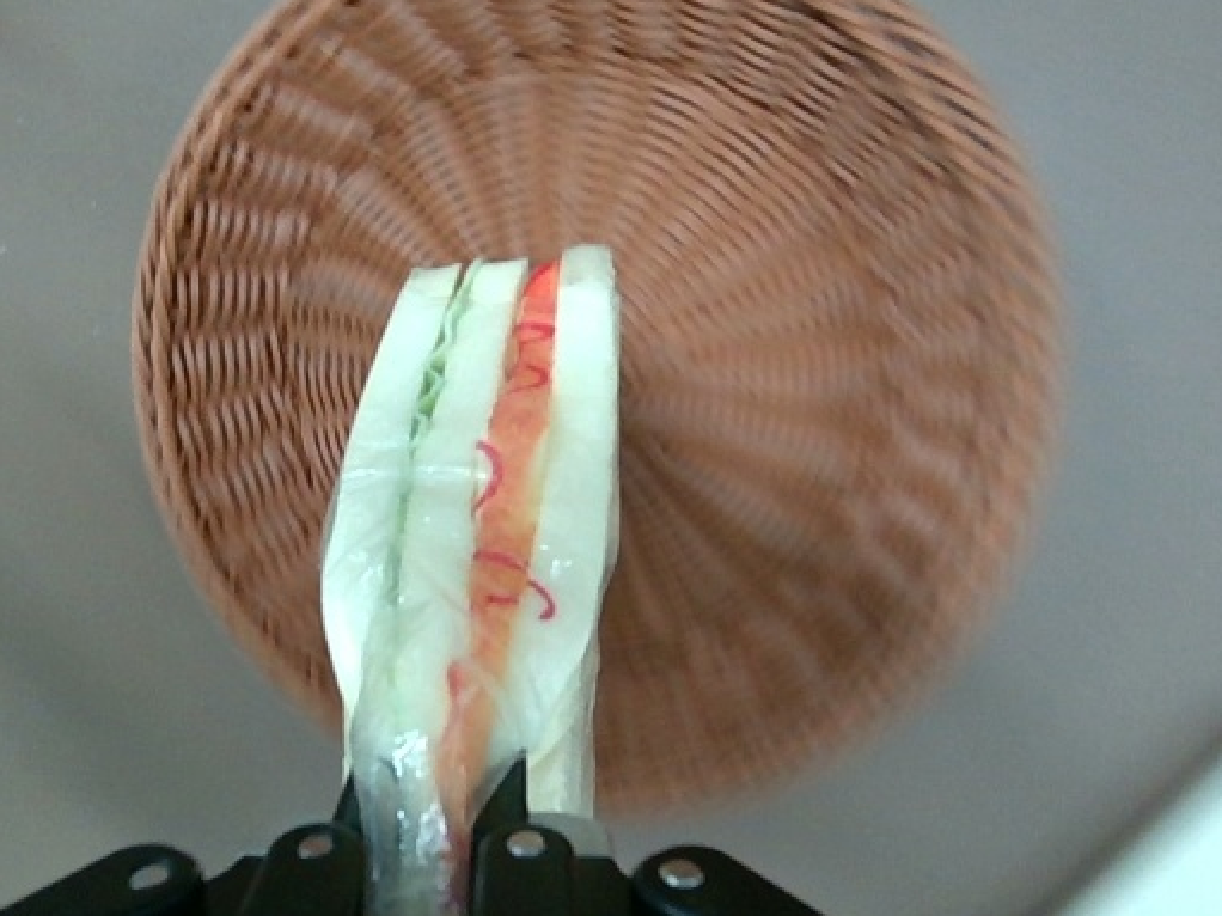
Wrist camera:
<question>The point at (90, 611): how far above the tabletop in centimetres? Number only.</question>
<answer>0.0</answer>
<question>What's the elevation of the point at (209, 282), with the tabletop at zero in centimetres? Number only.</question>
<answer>3.9</answer>
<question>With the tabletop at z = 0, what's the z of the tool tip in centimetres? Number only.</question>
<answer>19.8</answer>
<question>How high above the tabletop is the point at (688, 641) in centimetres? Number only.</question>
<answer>1.6</answer>
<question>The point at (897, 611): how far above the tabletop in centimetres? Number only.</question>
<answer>4.4</answer>
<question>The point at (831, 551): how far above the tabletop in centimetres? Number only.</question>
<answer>2.0</answer>
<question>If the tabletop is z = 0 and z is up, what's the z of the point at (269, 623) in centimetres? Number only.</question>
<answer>4.6</answer>
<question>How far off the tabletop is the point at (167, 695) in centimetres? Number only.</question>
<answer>0.0</answer>
